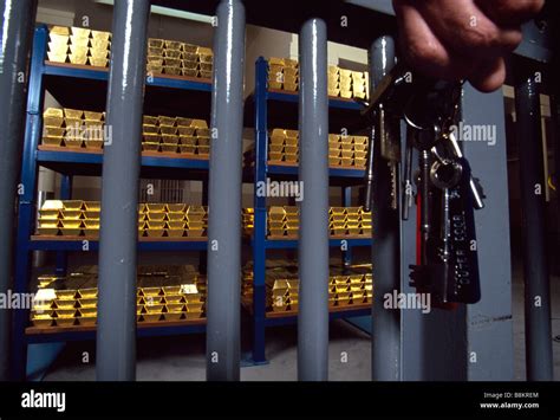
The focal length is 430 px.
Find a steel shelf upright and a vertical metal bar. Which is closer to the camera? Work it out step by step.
Steel shelf upright: at (261, 211), depth: about 197.7 cm
Vertical metal bar: at (312, 204), depth: about 64.5 cm
Depths: 64.5 < 197.7
Closer: vertical metal bar
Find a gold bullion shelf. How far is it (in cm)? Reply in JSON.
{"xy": [93, 327], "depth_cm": 179.0}
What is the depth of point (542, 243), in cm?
85.2
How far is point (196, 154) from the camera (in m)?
1.978
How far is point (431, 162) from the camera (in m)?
0.650
